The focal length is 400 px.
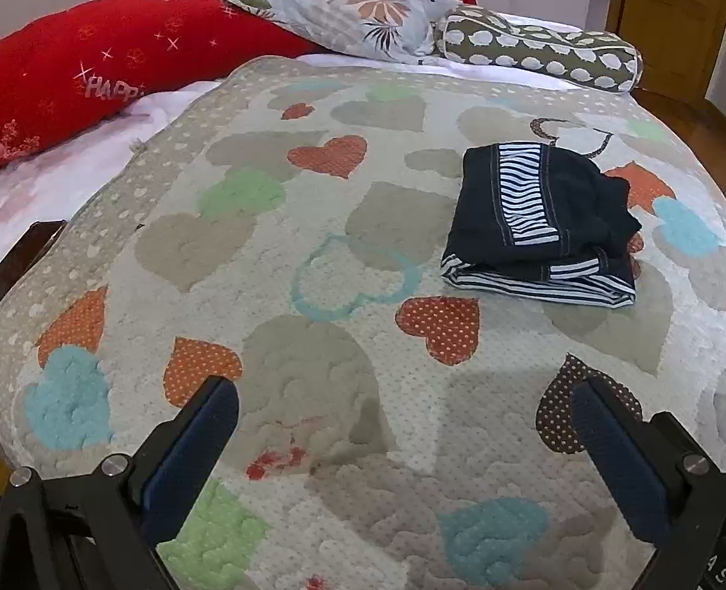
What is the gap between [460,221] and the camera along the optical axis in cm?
28.3

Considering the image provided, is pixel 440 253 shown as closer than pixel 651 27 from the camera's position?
Yes

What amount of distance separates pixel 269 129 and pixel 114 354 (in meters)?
0.346

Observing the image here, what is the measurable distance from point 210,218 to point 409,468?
0.951 ft

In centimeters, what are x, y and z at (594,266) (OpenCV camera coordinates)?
(17.3, -1.9, 25.9)

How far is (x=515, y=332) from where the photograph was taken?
0.860 feet

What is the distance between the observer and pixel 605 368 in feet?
0.768

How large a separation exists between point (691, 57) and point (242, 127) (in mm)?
3118

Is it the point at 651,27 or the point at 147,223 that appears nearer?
the point at 147,223

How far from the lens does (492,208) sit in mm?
280

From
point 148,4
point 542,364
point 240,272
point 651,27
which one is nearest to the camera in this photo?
point 542,364

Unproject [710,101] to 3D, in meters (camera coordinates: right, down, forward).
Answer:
(2.599, -1.428, 1.832)

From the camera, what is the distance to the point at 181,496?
78 mm

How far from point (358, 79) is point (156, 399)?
55.0 cm

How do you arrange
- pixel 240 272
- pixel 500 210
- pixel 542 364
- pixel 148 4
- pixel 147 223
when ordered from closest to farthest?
pixel 542 364 → pixel 500 210 → pixel 240 272 → pixel 147 223 → pixel 148 4

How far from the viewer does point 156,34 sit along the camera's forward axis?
1.732 ft

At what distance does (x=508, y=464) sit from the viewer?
0.202 meters

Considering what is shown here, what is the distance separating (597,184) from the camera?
278 mm

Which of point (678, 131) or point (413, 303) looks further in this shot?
point (678, 131)

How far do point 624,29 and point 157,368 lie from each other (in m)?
3.023

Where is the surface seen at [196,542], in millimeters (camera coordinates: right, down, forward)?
(-100, 145, 182)

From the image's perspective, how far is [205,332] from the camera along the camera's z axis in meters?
0.274

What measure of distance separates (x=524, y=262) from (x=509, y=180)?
7.3 cm
